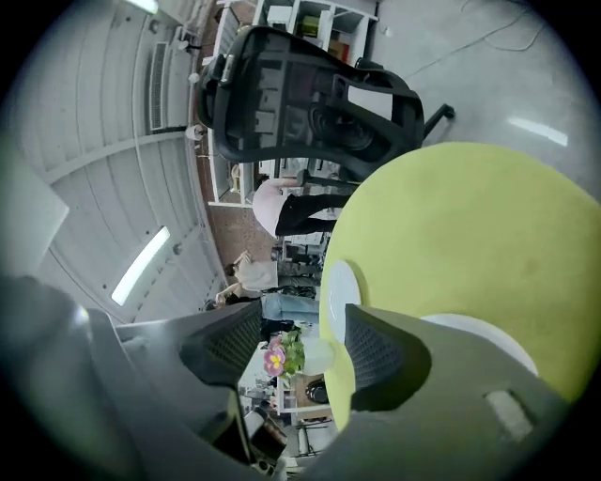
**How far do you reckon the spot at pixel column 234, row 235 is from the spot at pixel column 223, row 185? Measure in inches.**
54.7

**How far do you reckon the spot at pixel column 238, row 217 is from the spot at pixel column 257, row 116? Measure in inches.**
109.8

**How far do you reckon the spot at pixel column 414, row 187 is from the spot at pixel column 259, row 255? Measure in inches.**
143.5

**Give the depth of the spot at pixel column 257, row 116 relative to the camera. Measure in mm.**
333

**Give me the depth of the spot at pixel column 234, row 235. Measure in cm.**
314.6

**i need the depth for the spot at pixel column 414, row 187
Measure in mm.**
114

